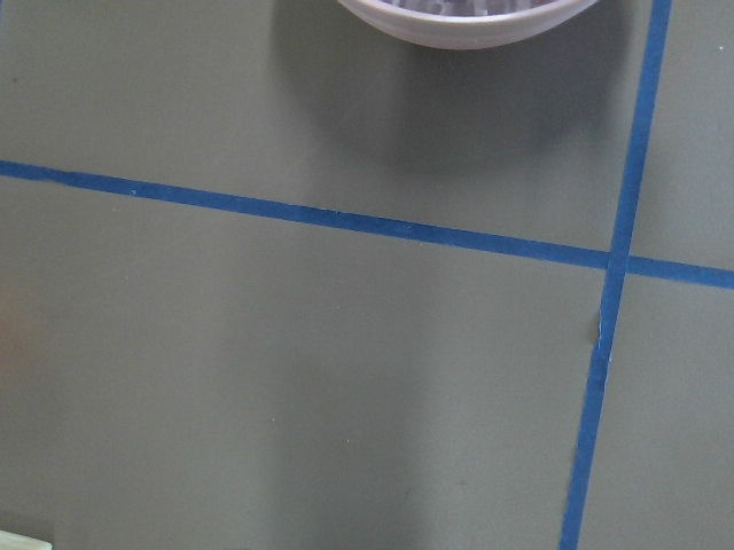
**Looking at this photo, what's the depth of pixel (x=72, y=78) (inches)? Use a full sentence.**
The estimated depth of pixel (x=72, y=78) from the camera is 13.1 in.

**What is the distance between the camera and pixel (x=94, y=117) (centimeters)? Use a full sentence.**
Pixel (x=94, y=117) has a depth from the camera of 33.2 cm.

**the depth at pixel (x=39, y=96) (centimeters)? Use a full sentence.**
Pixel (x=39, y=96) is at a depth of 33.6 cm.

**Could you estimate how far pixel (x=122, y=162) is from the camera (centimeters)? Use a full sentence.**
The camera sees pixel (x=122, y=162) at a depth of 33.0 cm.

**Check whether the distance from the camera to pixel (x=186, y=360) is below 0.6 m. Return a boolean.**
true

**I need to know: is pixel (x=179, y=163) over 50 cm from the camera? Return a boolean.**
false

